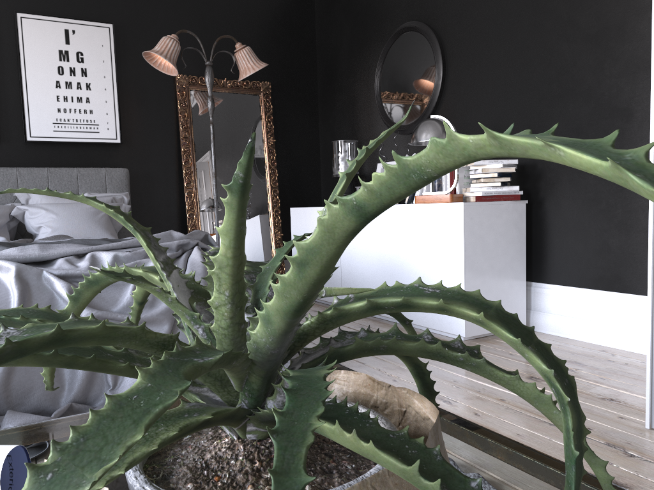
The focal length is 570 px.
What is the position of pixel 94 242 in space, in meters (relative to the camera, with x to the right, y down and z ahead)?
(-1.33, -0.08, 3.25)

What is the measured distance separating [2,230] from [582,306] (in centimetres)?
415

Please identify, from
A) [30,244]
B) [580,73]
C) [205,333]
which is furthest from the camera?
[580,73]

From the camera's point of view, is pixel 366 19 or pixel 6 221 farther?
pixel 366 19

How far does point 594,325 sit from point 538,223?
759 millimetres

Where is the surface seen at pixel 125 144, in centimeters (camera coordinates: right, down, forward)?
(-187, -104, 524)

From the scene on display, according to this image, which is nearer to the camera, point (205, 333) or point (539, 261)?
point (205, 333)

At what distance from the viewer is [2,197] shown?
4.62 meters

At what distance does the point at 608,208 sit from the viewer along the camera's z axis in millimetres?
3335

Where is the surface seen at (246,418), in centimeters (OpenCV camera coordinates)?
(-5, 10, 33)

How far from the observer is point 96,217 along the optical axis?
14.7 ft

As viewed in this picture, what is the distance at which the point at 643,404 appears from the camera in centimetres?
243

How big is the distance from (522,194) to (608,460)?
213 centimetres

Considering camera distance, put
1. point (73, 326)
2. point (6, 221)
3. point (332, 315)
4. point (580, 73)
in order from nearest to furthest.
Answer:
point (73, 326) < point (332, 315) < point (580, 73) < point (6, 221)

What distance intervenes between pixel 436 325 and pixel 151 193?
308 centimetres

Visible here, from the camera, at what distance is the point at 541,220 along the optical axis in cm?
375

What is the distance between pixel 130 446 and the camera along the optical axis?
196 mm

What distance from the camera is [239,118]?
5717 millimetres

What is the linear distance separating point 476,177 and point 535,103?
0.64 m

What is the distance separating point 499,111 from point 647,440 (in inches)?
101

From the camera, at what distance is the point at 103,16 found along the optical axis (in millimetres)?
5081

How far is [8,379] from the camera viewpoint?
232 centimetres
